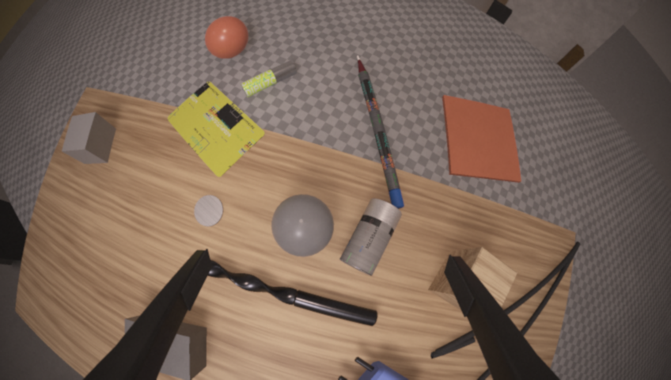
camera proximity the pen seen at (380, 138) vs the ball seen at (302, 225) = ball
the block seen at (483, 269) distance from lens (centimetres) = 16.2
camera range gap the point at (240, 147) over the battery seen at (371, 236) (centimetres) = 3.6
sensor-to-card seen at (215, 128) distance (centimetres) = 22.8
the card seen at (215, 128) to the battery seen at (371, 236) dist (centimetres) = 15.8
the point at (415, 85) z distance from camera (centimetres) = 25.6
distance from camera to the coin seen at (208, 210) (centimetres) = 20.9
